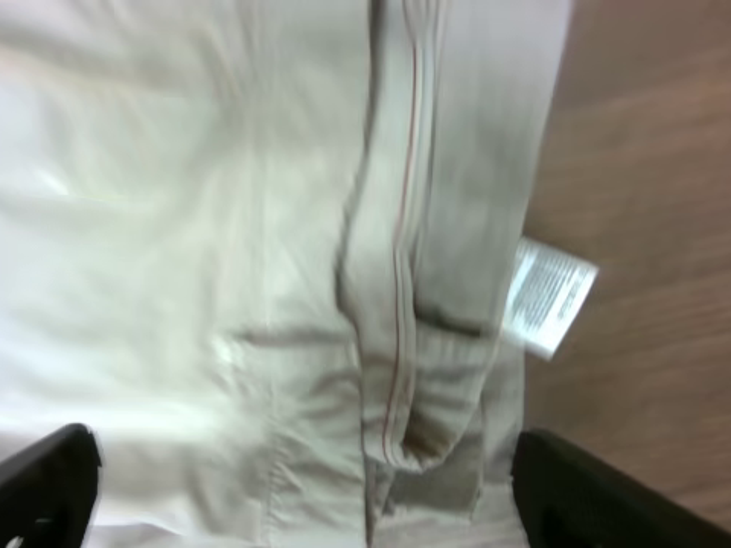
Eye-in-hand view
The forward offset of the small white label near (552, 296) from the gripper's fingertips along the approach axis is 4.3 in.
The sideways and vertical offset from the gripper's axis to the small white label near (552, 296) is 4.0 in right and 0.9 in down.
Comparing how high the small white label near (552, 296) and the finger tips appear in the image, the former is higher.
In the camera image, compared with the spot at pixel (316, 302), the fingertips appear lower.
